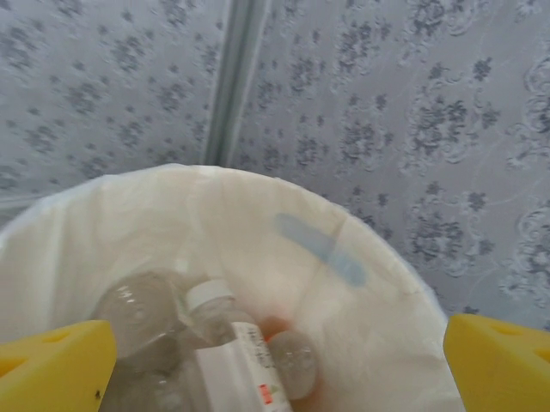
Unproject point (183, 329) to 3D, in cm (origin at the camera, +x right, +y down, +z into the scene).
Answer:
(-7.2, 9.6, 26.0)

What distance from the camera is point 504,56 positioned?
0.664 feet

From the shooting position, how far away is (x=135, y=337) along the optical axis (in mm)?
245

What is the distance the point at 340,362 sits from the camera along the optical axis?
0.282 m

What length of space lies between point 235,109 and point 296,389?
15.66 inches

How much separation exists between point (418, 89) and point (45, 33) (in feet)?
1.298

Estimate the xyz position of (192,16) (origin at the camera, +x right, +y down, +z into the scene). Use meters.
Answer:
(-0.106, -0.241, 0.422)

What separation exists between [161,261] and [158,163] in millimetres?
350

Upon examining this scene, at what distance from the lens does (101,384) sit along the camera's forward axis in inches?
3.45

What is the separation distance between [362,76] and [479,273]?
191 mm

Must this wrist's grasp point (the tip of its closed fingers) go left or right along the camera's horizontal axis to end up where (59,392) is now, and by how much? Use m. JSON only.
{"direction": "left", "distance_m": 0.048}

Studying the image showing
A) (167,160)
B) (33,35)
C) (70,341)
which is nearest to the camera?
(70,341)

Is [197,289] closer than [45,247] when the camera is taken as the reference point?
No

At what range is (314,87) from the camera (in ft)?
1.198

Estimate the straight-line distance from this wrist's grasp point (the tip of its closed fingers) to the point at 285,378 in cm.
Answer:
23.5

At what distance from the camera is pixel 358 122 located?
0.317m

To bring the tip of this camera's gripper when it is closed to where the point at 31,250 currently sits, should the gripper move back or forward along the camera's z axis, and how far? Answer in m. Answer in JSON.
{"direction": "forward", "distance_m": 0.080}

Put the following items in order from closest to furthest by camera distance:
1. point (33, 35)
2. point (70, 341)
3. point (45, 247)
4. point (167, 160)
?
point (70, 341), point (45, 247), point (33, 35), point (167, 160)

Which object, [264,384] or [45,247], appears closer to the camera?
[45,247]

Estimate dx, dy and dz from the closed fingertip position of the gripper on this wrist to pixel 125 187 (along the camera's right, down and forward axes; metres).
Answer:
(-0.093, -0.047, 0.112)

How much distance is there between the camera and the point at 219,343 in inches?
10.22

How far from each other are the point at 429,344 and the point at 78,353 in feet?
0.639

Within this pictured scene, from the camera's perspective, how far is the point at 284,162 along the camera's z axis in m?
0.448

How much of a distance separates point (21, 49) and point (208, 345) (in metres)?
0.383

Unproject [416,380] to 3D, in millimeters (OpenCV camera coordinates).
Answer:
(88, 110, 210)

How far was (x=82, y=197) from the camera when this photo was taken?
189mm
